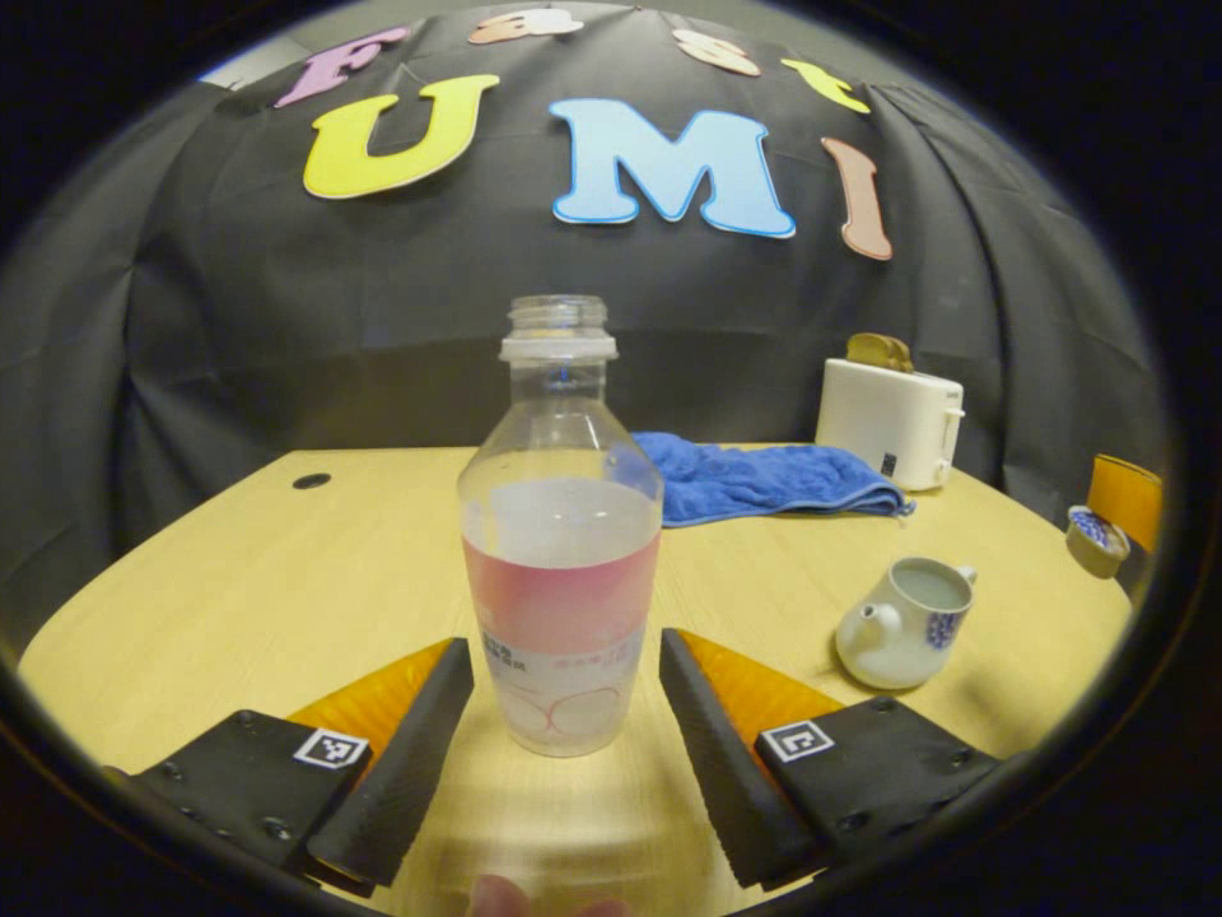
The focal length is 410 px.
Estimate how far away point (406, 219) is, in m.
0.468
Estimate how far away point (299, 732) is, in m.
0.064
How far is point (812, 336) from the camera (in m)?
0.540
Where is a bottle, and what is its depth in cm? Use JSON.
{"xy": [559, 488], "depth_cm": 10.3}
